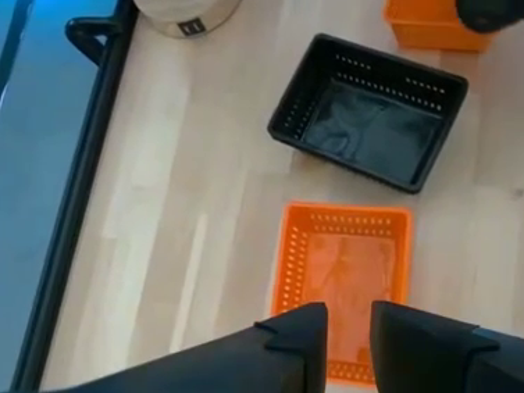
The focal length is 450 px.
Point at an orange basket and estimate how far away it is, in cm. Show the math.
Location: (345, 247)
Endpoints: (276, 282), (405, 300)
Size in pixels = √((405 - 276)² + (300 - 282)²) = 130 px
Real size ≈ 12.5 cm
Distance = focal length × real size / size in pixels = 450 × 12.5 / 130 = 43.3 cm
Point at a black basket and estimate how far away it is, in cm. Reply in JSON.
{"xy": [369, 106], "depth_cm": 47.9}
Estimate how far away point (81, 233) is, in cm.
54.1
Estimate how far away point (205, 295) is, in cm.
49.4
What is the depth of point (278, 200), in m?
0.499
